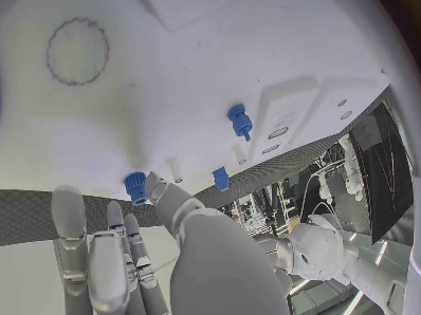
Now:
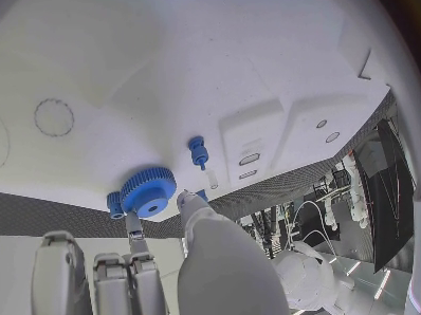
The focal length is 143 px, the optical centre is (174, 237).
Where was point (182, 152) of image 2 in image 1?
[220, 122]
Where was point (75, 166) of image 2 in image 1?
[94, 137]
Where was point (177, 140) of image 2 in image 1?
[219, 107]
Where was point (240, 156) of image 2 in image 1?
[272, 130]
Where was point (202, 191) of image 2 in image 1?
[221, 169]
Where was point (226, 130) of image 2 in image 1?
[273, 100]
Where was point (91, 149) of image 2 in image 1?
[121, 110]
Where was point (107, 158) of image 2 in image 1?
[138, 124]
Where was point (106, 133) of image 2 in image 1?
[146, 86]
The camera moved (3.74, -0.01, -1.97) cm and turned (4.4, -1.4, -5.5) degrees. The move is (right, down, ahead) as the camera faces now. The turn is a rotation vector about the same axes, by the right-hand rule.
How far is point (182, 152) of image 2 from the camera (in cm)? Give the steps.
In image 1: (220, 122)
Lens distortion: too large to triangulate
Estimated depth ≈ 11.8 cm
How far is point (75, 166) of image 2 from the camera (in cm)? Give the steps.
In image 1: (94, 137)
Lens distortion: too large to triangulate
Estimated depth ≈ 9.1 cm
